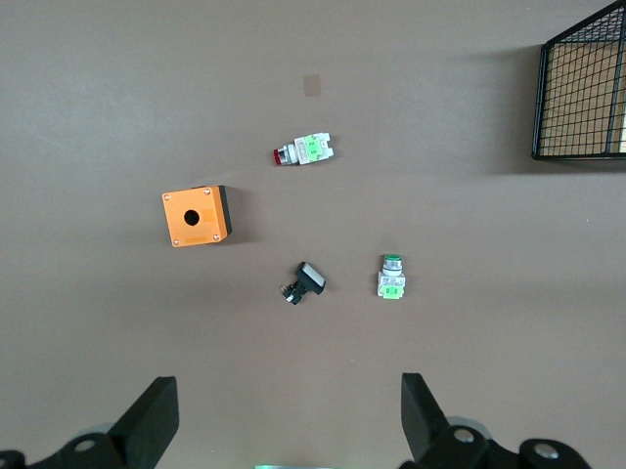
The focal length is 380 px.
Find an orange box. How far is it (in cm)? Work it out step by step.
Position in the image: (197, 212)
Endpoints: (192, 189), (202, 244)
Span in pixels = sqrt((202 - 192)**2 + (244 - 189)**2) = 56 px
True span ~ 7.7 cm
Depth = focal length * true span / span in pixels = 380 * 7.7 / 56 = 52.2 cm
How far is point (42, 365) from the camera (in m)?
0.648
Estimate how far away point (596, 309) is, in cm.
59.1
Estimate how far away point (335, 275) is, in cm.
59.7
